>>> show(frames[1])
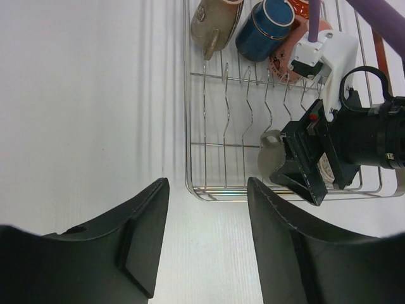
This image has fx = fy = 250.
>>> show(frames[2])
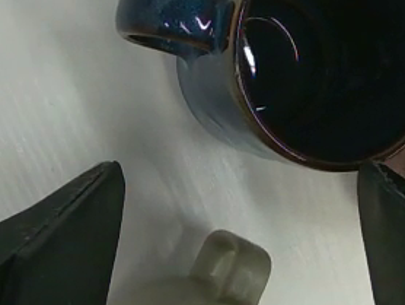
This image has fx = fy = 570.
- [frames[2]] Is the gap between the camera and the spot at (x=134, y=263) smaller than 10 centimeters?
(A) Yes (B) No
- (B) No
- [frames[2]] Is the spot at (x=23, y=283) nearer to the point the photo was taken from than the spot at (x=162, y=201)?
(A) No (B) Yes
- (B) Yes
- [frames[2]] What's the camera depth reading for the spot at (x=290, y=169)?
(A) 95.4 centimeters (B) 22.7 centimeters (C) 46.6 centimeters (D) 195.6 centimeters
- (B) 22.7 centimeters
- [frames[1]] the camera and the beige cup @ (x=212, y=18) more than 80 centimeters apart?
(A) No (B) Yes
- (A) No
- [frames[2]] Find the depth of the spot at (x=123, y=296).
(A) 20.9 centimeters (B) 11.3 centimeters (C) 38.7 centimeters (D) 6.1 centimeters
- (A) 20.9 centimeters
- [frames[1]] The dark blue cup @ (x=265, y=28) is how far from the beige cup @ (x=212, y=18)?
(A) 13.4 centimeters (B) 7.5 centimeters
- (B) 7.5 centimeters
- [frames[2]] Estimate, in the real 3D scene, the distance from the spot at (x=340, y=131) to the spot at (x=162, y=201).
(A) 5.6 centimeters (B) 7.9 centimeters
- (B) 7.9 centimeters
